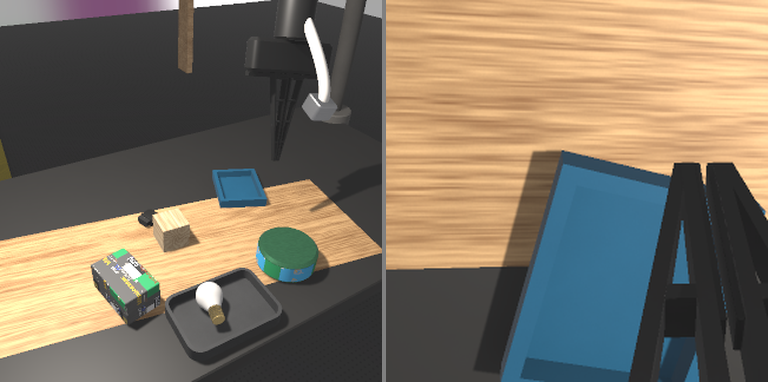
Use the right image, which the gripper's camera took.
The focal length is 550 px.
the spot at x=620, y=34-to-tray at x=596, y=290 depth gap: 0.036 metres.
the spot at x=654, y=115 depth value: 0.206 metres.
the spot at x=437, y=190 camera range: 0.213 metres.
distance camera to the spot at x=425, y=167: 0.209 metres.
the spot at x=605, y=323 z distance from camera: 0.236 metres.
